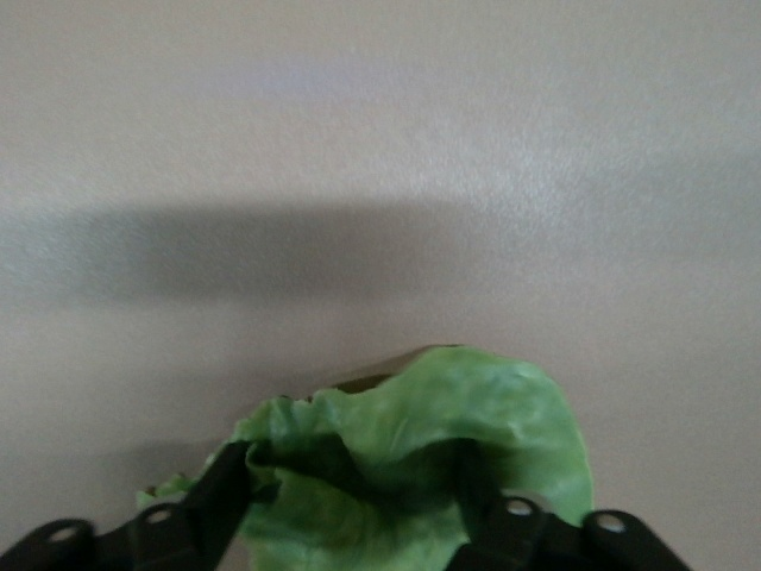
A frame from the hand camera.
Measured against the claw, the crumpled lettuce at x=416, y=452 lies right.
